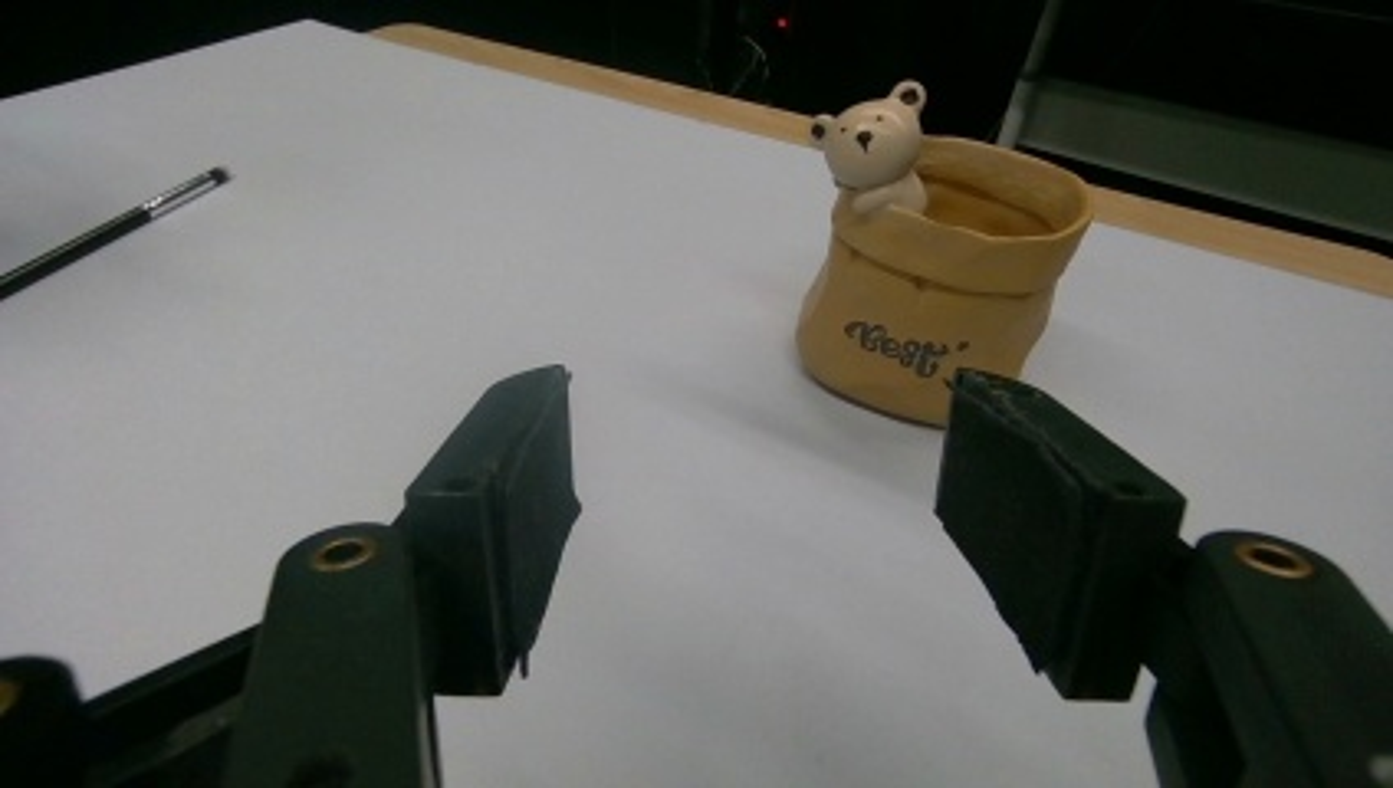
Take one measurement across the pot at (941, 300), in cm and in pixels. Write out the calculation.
Actual span ≈ 9.9 cm
Opposite edges: (852, 398), (965, 139)
Span in pixels = √((965 − 852)² + (398 − 139)²) = 283 px
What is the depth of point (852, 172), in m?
0.208
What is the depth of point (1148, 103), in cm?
140.4
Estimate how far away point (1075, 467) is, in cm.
7.5
